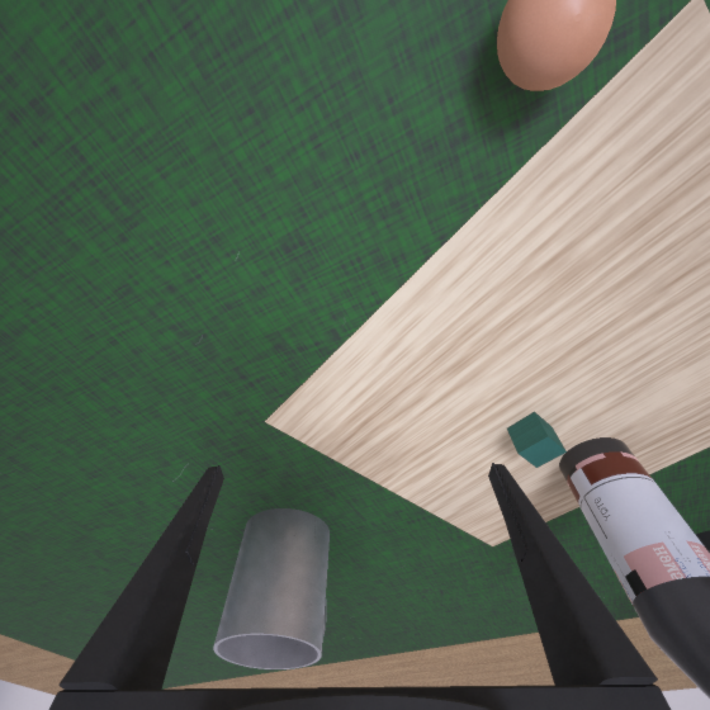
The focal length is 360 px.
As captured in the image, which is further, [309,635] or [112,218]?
[309,635]

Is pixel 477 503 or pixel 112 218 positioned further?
pixel 477 503

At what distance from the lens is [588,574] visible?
0.44 m

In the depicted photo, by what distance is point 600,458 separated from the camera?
0.29m

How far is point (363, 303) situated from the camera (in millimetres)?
231

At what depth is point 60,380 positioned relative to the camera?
0.27m

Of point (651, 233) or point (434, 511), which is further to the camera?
point (434, 511)

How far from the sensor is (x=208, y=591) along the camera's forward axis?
48.1 cm

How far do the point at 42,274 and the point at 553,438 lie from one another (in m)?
0.36

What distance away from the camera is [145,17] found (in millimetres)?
154

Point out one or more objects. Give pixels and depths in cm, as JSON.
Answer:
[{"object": "bottle", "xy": [647, 550], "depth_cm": 23.2}, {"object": "ball", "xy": [550, 39], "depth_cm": 12.8}, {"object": "block", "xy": [535, 440], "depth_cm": 26.8}, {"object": "mug", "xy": [277, 592], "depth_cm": 30.4}]

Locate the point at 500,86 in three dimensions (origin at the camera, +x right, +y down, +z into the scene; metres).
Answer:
(0.067, -0.123, 0.166)

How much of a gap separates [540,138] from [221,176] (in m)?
0.16

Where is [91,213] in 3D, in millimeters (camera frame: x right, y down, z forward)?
(-146, -78, 201)

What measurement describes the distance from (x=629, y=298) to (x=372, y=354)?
16.6cm

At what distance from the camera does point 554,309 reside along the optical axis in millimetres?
231

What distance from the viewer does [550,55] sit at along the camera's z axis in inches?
5.15

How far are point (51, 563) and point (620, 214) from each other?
658mm
